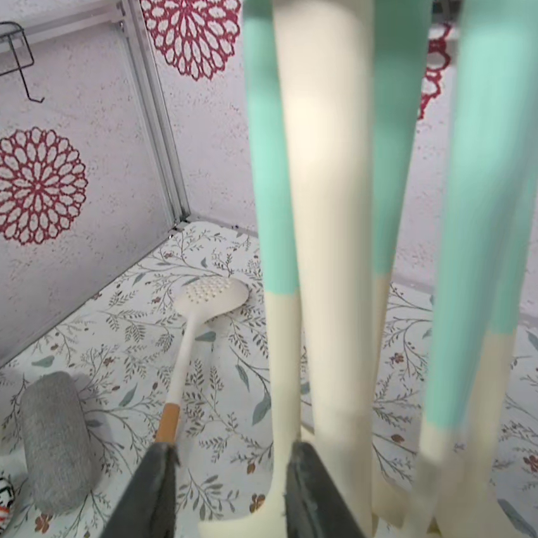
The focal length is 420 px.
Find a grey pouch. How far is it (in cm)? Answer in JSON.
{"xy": [57, 447], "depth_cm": 43.3}
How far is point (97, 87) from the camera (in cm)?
70.4
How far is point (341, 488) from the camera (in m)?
0.106
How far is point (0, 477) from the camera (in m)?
0.421
